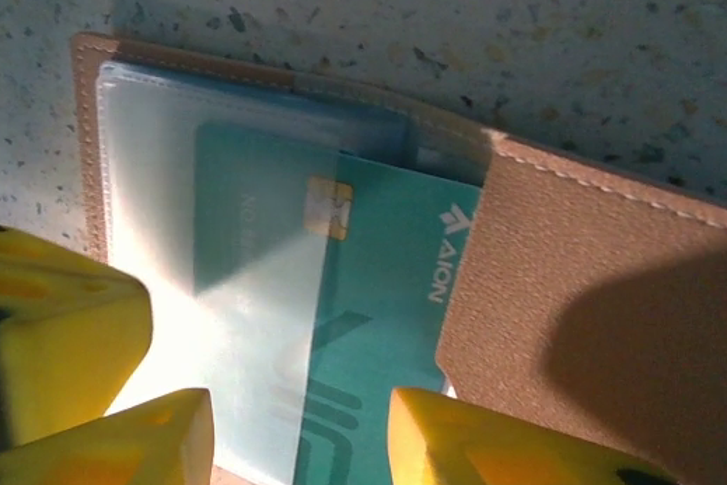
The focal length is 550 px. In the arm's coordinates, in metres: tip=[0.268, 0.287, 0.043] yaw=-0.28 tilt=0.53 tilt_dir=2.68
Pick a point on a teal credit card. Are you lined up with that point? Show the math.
Teal credit card: at (381, 346)
Where the gripper would land: (346, 358)
Offset right in the image ≈ 0.008 m
Offset up in the image ≈ 0.004 m
Image right, in the arm's axes = (cos(yaw), sin(yaw)) = (cos(-0.28), sin(-0.28)) = (0.961, -0.276)
Image up, in the arm's axes = (-sin(yaw), cos(yaw)) = (0.276, 0.961)
Move = offset right * image right + offset up * image up = 0.008 * (0.961, -0.276) + 0.004 * (0.276, 0.961) = (0.009, 0.002) m
Target = tip + move = (0.268, 0.287) + (0.009, 0.002) = (0.277, 0.289) m
Length of the move = sqrt(0.009^2 + 0.002^2) = 0.009 m
Lined up (within 0.02 m)? 0.009 < 0.02, so yes
